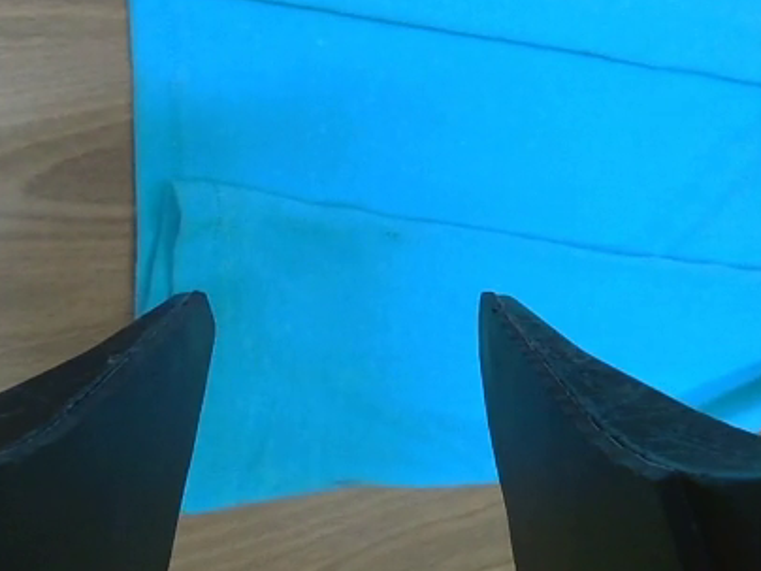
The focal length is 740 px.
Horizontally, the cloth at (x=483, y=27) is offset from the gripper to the right.
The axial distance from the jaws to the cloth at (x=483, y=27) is 0.132 metres.
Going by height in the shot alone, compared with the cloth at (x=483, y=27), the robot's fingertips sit lower.
